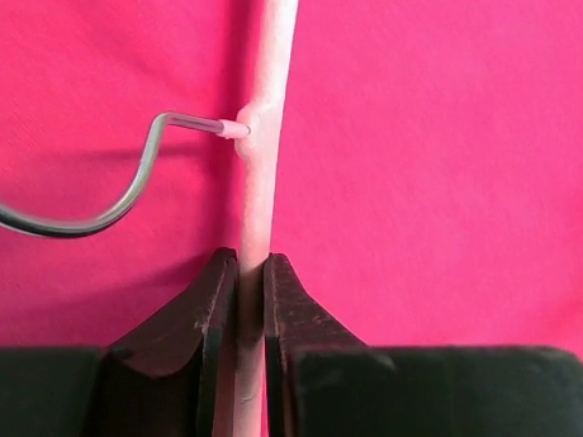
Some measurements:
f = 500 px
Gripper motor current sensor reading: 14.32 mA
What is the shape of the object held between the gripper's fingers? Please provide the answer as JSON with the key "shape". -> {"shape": "long, thin rod"}
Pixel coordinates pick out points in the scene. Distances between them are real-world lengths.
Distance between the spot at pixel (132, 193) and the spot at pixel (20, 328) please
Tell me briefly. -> Roughly 0.047 m in a straight line.
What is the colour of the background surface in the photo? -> The background surface is bright pink.
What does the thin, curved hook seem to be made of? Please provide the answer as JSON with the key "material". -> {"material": "metal"}
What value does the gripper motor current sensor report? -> The gripper motor current sensor reports 14.32 mA.
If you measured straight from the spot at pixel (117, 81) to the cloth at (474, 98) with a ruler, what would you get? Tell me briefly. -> Roughly 0.126 m.
